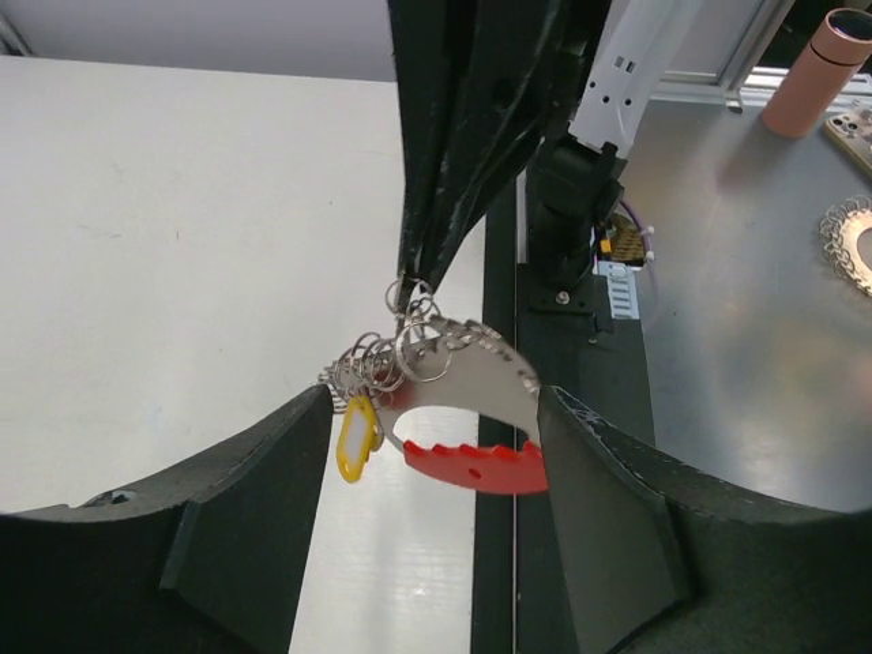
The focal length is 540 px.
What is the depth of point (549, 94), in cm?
19.1
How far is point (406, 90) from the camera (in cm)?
17.3
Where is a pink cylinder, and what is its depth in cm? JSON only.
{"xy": [831, 70], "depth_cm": 61.1}
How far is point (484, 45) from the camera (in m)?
0.15
